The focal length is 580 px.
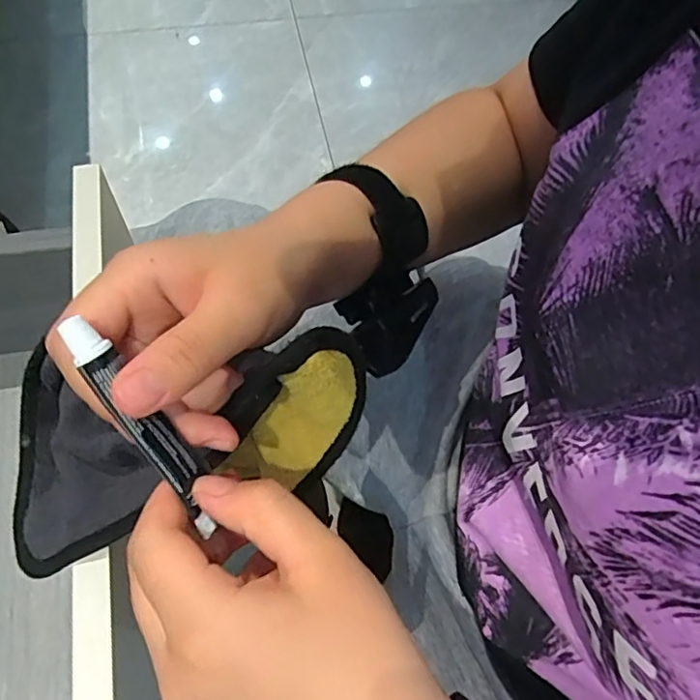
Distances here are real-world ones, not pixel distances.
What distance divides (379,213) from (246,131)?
0.839 meters

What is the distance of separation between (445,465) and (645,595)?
8.92 inches

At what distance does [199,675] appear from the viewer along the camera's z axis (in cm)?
16.6

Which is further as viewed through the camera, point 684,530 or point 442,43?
point 442,43

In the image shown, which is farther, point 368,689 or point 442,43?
point 442,43

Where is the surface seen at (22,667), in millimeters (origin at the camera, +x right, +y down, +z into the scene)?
(-236, 229, 421)

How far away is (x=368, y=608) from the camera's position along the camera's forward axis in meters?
0.184

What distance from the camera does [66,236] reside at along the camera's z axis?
437 mm

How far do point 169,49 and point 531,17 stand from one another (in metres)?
0.750

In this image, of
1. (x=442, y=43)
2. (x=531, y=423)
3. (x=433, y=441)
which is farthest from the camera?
(x=442, y=43)

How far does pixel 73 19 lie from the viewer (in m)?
1.134

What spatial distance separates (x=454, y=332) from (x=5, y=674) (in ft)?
1.351

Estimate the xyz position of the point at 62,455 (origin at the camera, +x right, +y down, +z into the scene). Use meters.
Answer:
(-0.153, 0.056, 0.310)

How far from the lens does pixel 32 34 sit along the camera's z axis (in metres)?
1.020

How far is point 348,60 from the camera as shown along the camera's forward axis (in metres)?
1.139

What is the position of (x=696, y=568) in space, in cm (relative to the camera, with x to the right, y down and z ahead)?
(9.4, 5.9, 15.9)

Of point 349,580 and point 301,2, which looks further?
point 301,2

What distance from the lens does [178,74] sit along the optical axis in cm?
109.1

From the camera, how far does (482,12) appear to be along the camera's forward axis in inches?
47.91

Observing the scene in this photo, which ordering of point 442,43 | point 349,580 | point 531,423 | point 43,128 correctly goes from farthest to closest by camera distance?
point 442,43, point 43,128, point 531,423, point 349,580

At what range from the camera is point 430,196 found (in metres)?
0.313

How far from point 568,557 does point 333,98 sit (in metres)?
1.038

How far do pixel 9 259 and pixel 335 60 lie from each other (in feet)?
2.953
